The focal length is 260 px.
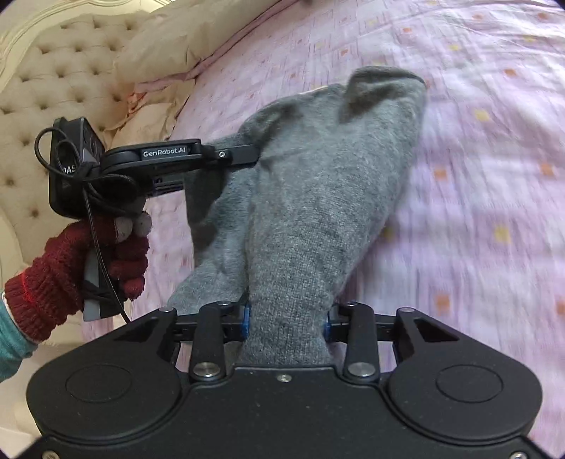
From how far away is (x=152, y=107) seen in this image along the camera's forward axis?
25.48 inches

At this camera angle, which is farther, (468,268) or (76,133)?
(76,133)

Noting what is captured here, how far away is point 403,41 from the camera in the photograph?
197 millimetres

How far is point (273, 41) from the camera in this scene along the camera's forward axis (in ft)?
1.260

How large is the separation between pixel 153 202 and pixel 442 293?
58.9cm

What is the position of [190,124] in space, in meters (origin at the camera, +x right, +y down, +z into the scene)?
(-0.212, -0.239, 0.524)

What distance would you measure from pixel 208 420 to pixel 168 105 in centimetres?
80.6

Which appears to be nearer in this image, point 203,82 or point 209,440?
point 209,440

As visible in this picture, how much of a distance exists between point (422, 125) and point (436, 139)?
0.017 metres

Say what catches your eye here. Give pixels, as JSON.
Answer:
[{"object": "grey knitted garment", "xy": [317, 197]}, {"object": "tufted headboard", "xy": [53, 88]}]

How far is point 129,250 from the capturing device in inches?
7.83

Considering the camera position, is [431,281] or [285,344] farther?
[431,281]

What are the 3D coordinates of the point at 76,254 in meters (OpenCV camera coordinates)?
(-0.175, 0.019, 0.168)

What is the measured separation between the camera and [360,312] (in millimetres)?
94

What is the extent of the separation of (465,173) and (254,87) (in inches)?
13.29

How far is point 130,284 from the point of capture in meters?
0.200

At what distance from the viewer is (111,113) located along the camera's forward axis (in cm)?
81.9

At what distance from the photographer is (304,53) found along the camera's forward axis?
1.010 feet
